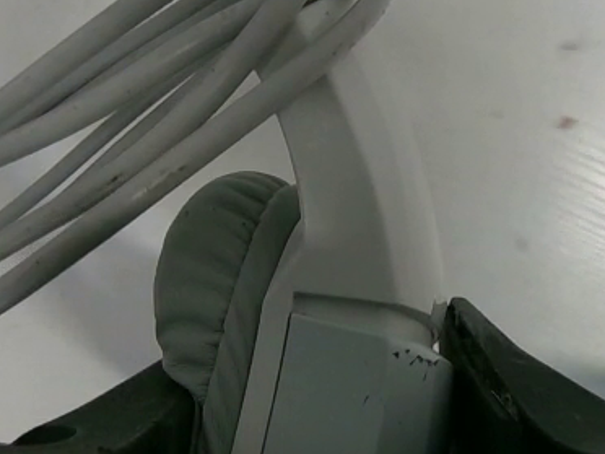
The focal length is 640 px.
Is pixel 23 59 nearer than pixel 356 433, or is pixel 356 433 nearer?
pixel 356 433

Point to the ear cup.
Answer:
(208, 264)

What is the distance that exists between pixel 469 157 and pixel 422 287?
0.148 meters

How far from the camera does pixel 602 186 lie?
21.7 centimetres

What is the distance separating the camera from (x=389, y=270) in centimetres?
9.0

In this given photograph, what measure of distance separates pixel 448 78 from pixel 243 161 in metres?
0.085

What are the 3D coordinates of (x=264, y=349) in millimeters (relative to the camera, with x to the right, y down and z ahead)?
(-5, 17, 89)

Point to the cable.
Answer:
(117, 61)

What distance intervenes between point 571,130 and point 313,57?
161 mm

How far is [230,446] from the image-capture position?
3.49 inches

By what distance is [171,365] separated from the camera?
100 mm

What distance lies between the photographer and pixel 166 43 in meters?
0.099

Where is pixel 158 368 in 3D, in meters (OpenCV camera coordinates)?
(-0.022, 0.022, 0.102)

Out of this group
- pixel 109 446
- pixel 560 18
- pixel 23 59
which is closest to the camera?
pixel 109 446

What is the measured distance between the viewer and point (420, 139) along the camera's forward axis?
0.235 m

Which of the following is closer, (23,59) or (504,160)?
(504,160)

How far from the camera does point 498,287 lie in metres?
0.235

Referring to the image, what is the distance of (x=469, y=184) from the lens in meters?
0.232
